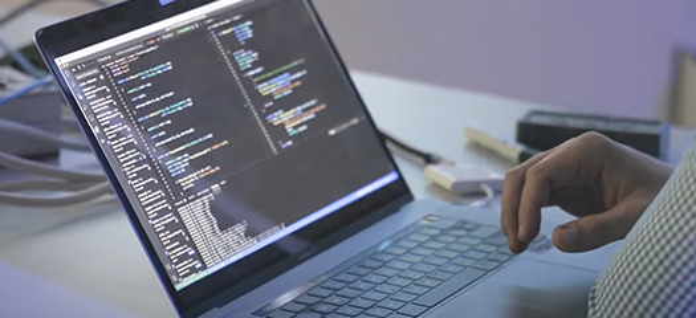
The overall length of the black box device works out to 0.16 m.
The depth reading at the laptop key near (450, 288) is 1.33 m.
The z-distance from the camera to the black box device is 1.64 m.
